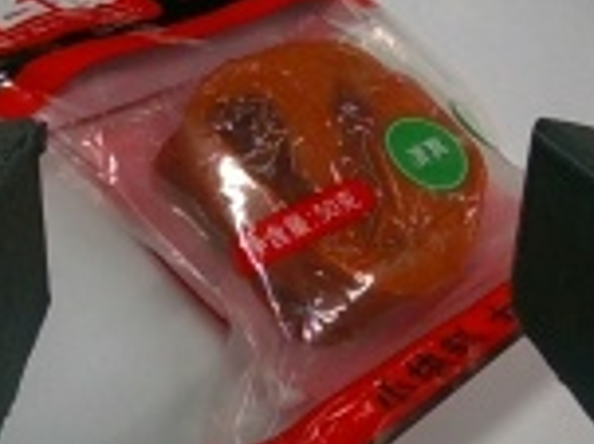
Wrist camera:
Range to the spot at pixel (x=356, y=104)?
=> 167mm.
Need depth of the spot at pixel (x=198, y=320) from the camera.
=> 152mm.
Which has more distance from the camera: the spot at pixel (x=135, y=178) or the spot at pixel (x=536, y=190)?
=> The spot at pixel (x=135, y=178).
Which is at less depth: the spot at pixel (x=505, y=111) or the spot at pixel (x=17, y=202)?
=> The spot at pixel (x=17, y=202).
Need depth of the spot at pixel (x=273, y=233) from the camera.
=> 141mm.
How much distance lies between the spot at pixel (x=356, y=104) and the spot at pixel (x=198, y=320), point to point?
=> 52mm.
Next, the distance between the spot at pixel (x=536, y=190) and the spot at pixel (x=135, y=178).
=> 75mm.
